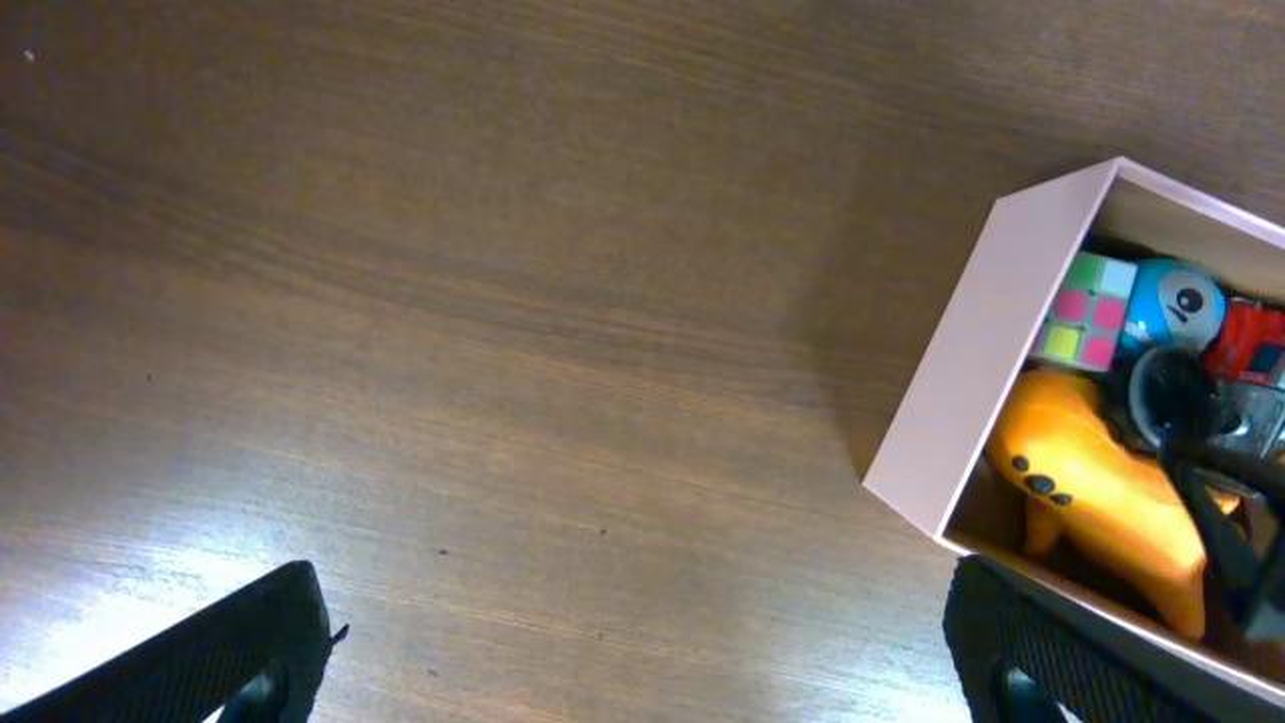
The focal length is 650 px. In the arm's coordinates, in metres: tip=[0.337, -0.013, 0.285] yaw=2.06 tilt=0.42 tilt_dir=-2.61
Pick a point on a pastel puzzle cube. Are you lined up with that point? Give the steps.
Pastel puzzle cube: pixel (1081, 328)
Where the gripper would land: (653, 402)
Gap right in the picture ≈ 0.216 m
Gap up in the picture ≈ 0.047 m
Picture right, in the arm's axes = (cos(yaw), sin(yaw)) = (cos(2.06), sin(2.06)) = (-0.470, 0.883)
Picture up, in the arm's axes = (-sin(yaw), cos(yaw)) = (-0.883, -0.470)
Move = gap right * picture right + gap up * picture up = 0.216 * (-0.470, 0.883) + 0.047 * (-0.883, -0.470) = (-0.143, 0.169) m
Goal = tip + move = (0.337, -0.013) + (-0.143, 0.169) = (0.194, 0.156) m
Distance to move = sqrt((-0.143)^2 + 0.169^2) = 0.221 m
Lined up (within 0.02 m)? 0.221 >= 0.02, so no
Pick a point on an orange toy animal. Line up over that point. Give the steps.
Orange toy animal: pixel (1105, 501)
Where the gripper would land: (653, 402)
Gap right in the picture ≈ 0.228 m
Gap up in the picture ≈ -0.040 m
Picture right, in the arm's axes = (cos(yaw), sin(yaw)) = (cos(2.06), sin(2.06)) = (-0.470, 0.883)
Picture up, in the arm's axes = (-sin(yaw), cos(yaw)) = (-0.883, -0.470)
Move = gap right * picture right + gap up * picture up = 0.228 * (-0.470, 0.883) + (-0.040) * (-0.883, -0.470) = (-0.072, 0.220) m
Goal = tip + move = (0.337, -0.013) + (-0.072, 0.220) = (0.265, 0.207) m
Distance to move = sqrt((-0.072)^2 + 0.220^2) = 0.231 m
Lined up before moving (within 0.02 m)? 0.231 >= 0.02, so no
